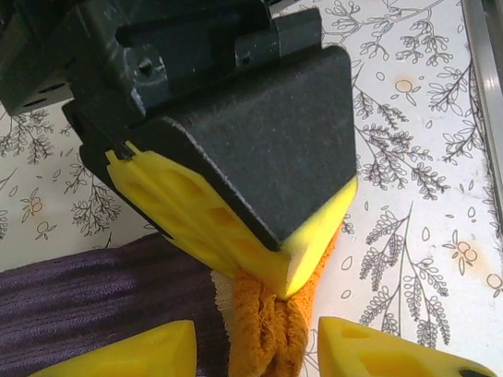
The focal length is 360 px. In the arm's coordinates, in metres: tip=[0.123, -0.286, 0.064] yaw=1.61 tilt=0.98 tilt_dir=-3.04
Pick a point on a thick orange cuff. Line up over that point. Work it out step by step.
Thick orange cuff: pixel (262, 337)
Spot straight below the gripper: (253, 336)
Offset right in the image ≈ 0.003 m
Offset up in the image ≈ 0.000 m
Image right, in the arm's axes = (cos(yaw), sin(yaw)) = (cos(1.61), sin(1.61)) = (-0.039, 0.999)
Image up, in the arm's axes = (-sin(yaw), cos(yaw)) = (-0.999, -0.039)
Move = offset right · image right + offset up · image up = 0.003 · (-0.039, 0.999) + 0.000 · (-0.999, -0.039) = (0.000, 0.003) m
Goal = tip + move = (0.123, -0.286) + (0.000, 0.003) = (0.123, -0.283) m
Distance to move = √(0.000² + 0.003²) = 0.003 m
Lined up to begin with (within 0.02 m)? 0.003 < 0.02, so yes
